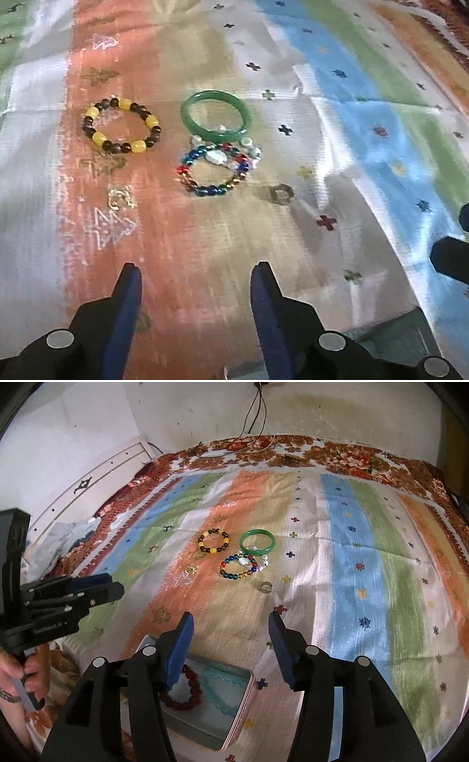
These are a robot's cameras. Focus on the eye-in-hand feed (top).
Q: depth check: the spot at [427, 329] vs the spot at [259, 19], which is farther
A: The spot at [259, 19].
Q: Which is nearest the camera out of the spot at [442, 77] and the spot at [388, 77]?
A: The spot at [388, 77].
Q: The spot at [36, 301] and the spot at [46, 137]: which one is nearer to the camera?
A: The spot at [36, 301].
Q: I want to know how far the spot at [251, 182] is from the camera.
A: ~33.8 cm.
Q: What's the distance between the spot at [36, 301] and the spot at [46, 137]?
A: ~16.6 cm.
Q: How far is the spot at [442, 77] from the spot at [259, 19]?
A: ~39.7 cm.
